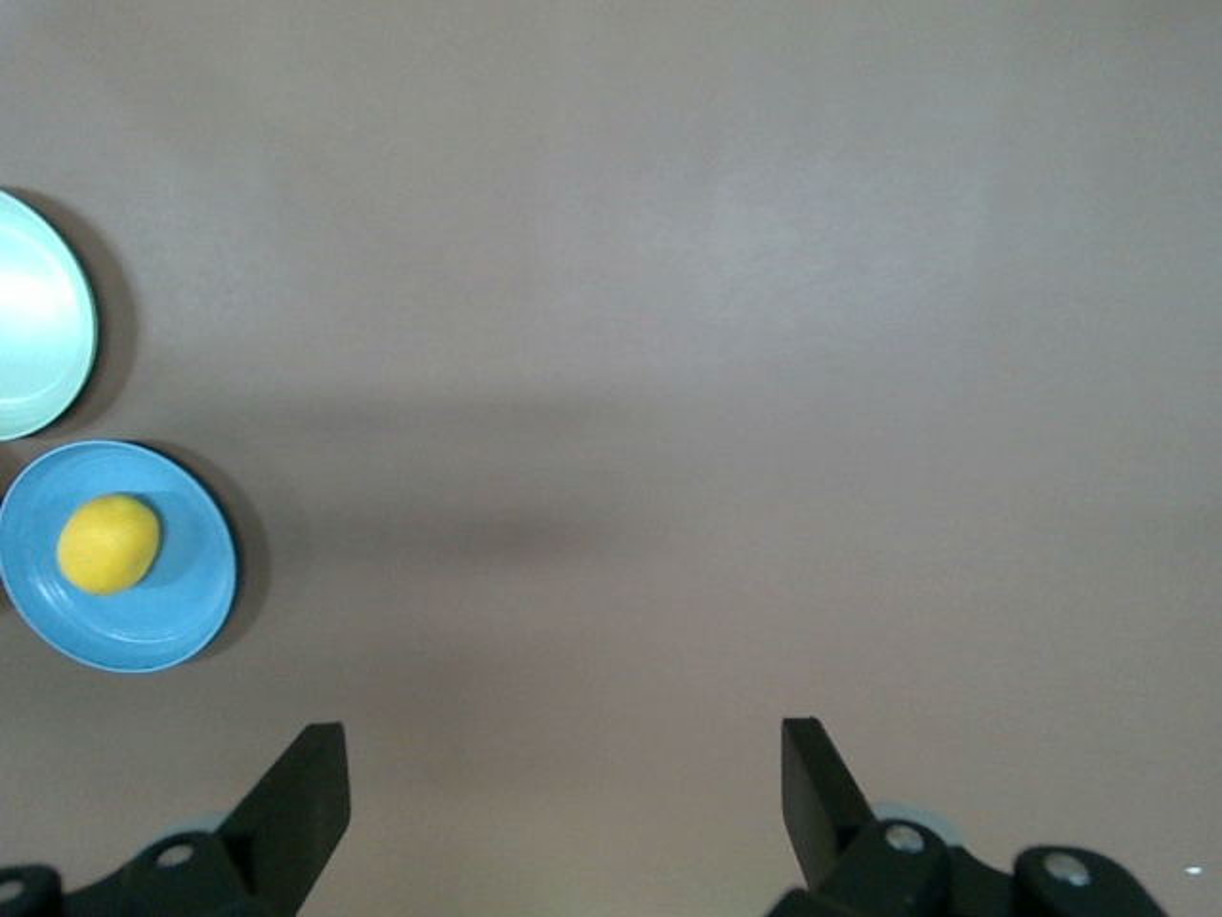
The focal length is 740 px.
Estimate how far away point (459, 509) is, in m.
0.601
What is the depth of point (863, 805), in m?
0.117
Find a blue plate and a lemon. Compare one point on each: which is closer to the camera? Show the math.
Blue plate: at (142, 629), depth ~ 63.3 cm
Lemon: at (111, 533), depth ~ 57.0 cm
Comparison: 57.0 < 63.3
Closer to the camera: lemon
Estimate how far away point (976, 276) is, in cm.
54.1
